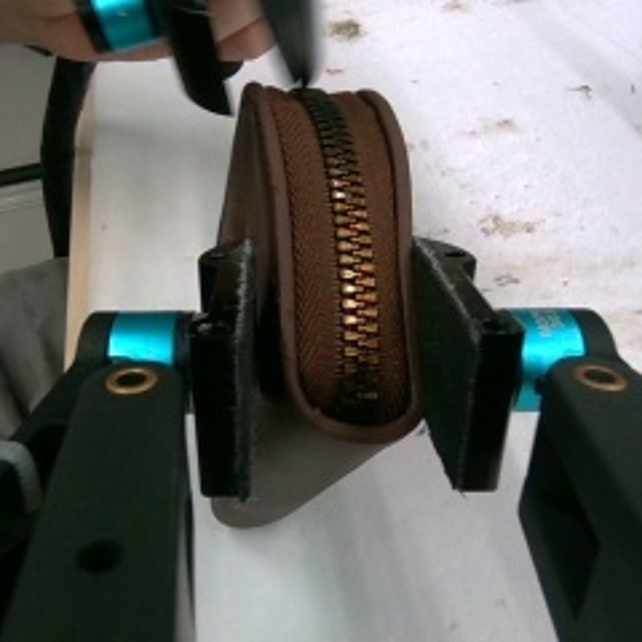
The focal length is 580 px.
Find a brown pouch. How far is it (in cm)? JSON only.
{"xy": [316, 220], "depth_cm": 11.0}
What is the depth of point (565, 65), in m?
0.31
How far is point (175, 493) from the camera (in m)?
0.06
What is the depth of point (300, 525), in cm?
17.1
